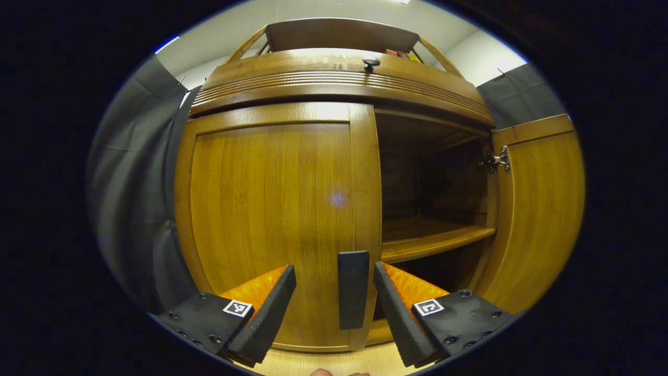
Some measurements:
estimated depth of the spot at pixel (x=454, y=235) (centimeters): 23.6
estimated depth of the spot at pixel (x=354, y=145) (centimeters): 18.4
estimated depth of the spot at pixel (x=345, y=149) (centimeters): 18.4
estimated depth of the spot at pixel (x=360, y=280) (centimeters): 15.4
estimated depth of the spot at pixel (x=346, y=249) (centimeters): 18.3
